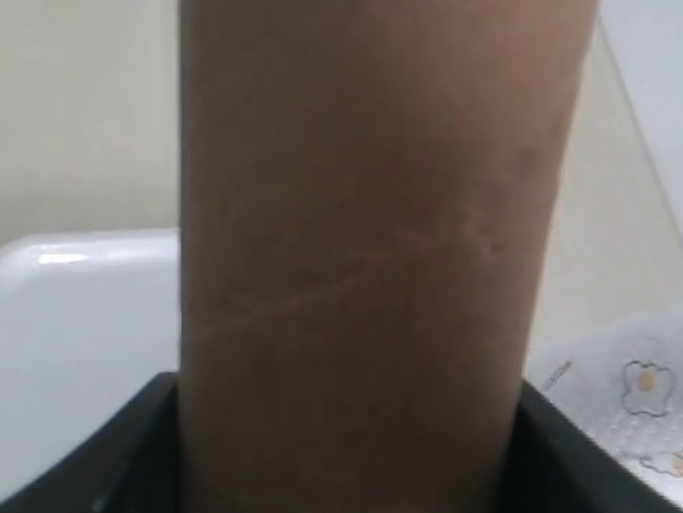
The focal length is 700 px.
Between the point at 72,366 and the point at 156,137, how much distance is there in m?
0.14

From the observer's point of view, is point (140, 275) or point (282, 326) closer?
point (282, 326)

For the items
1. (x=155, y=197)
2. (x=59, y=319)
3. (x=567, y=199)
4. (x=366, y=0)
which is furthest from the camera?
(x=567, y=199)

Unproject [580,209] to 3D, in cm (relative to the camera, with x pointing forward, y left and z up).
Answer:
(52.6, -17.9, 3.5)

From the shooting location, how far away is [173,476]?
0.10 m

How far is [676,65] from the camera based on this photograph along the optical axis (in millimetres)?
554

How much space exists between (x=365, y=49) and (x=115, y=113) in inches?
14.31

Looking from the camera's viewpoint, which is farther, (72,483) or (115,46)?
(115,46)

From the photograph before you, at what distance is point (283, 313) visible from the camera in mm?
77

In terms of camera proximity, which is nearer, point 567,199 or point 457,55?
point 457,55

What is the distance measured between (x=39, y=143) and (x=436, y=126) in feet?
1.16

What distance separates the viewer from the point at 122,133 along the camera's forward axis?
39.7 centimetres

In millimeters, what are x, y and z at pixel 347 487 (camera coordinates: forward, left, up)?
(84, -1, -27)

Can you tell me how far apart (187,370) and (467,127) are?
0.05 metres

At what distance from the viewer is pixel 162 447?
0.321 ft

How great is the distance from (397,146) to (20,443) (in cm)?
31.0

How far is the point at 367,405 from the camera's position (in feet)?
0.26

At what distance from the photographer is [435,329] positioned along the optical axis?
0.258ft

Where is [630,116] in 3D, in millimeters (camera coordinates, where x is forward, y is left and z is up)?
(588, -241, 117)

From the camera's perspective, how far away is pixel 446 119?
69 mm

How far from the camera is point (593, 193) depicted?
1.764ft

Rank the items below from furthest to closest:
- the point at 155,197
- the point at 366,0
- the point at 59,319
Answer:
the point at 155,197, the point at 59,319, the point at 366,0

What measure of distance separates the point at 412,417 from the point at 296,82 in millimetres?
41
